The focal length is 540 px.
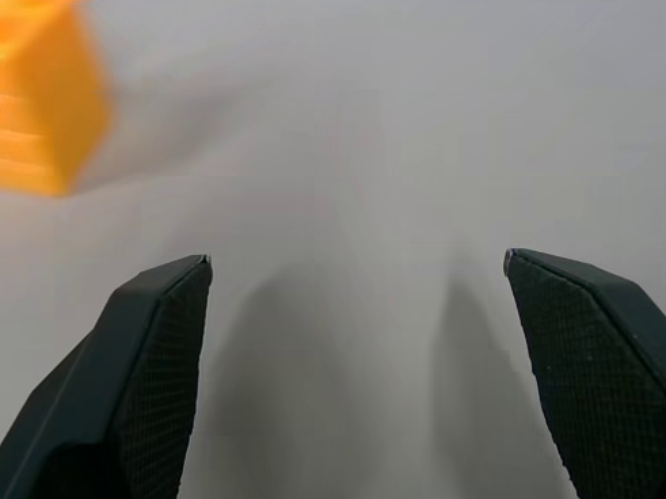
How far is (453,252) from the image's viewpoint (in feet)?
0.440

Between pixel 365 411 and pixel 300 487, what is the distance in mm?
19

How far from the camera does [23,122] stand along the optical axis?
12.3cm

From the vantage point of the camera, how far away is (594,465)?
0.238 ft

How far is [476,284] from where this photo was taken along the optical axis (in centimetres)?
12.8

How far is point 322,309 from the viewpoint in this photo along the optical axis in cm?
12.0

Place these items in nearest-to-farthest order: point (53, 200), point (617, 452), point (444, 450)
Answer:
1. point (617, 452)
2. point (444, 450)
3. point (53, 200)

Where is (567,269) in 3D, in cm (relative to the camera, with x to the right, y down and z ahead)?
(3.7, 0.3, 8.4)

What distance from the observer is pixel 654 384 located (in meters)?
0.061

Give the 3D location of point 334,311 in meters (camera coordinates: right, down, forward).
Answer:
(0.000, 0.014, 0.120)

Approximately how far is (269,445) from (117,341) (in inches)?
1.79

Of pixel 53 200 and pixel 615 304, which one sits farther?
pixel 53 200

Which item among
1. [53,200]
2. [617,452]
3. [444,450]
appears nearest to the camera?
[617,452]

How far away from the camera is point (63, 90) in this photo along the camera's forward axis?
13.1cm

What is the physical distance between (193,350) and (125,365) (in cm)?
2.3

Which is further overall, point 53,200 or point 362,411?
point 53,200

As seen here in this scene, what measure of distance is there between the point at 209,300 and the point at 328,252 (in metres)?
0.031

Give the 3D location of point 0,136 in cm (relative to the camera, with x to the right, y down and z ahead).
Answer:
(-8.2, -2.8, 12.7)

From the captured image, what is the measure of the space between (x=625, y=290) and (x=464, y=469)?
4.7cm

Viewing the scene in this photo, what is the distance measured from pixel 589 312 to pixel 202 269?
0.203ft

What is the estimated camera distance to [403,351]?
115 mm

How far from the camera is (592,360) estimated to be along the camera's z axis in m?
0.073

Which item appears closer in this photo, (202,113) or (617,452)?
(617,452)
